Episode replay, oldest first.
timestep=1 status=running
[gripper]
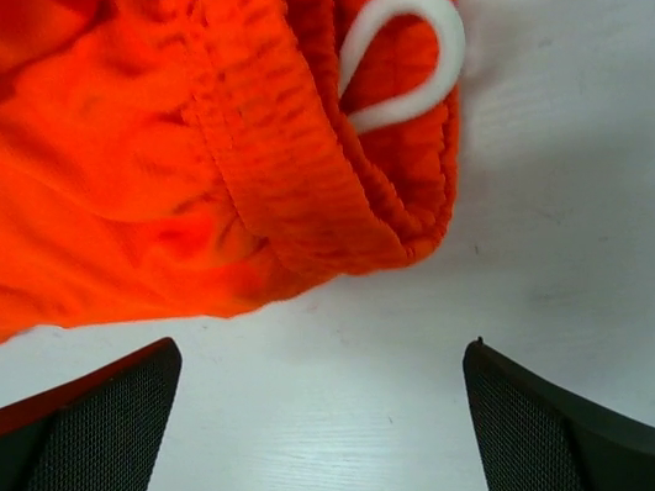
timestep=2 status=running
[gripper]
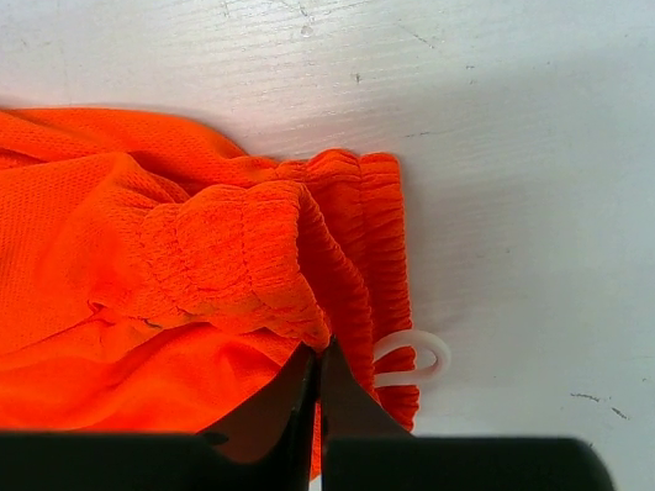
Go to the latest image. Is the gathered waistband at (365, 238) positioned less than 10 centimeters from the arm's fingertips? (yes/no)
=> Yes.
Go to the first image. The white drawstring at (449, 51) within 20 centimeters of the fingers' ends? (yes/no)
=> Yes.
